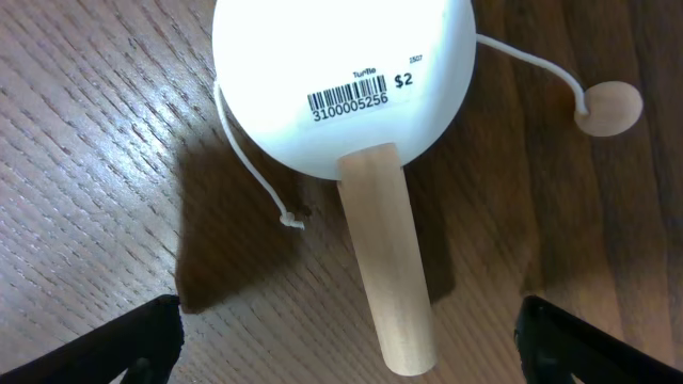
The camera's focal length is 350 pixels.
**What's the depth of the white round drum toy @ [342, 74] in this frame, in metres? A rough figure will do. Digits only.**
0.07

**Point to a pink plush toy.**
Not in view

